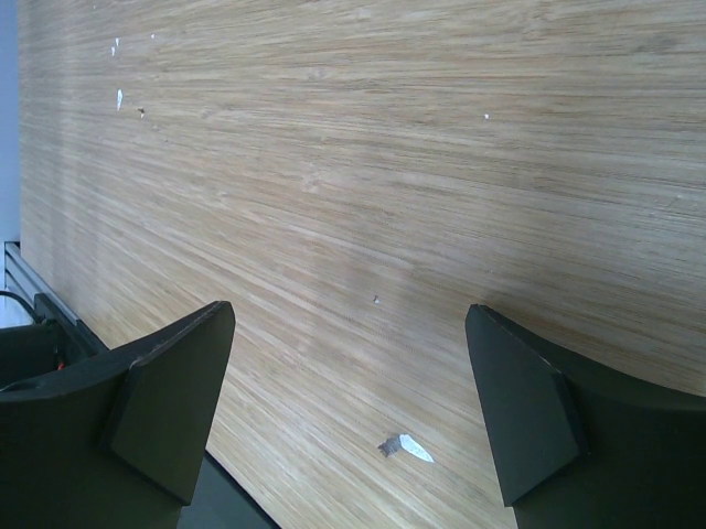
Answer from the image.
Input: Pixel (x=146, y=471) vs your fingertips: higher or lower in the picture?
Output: Lower.
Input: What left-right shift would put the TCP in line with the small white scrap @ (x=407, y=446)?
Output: Right 2.4 cm.
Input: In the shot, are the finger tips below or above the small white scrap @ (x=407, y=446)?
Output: Above.
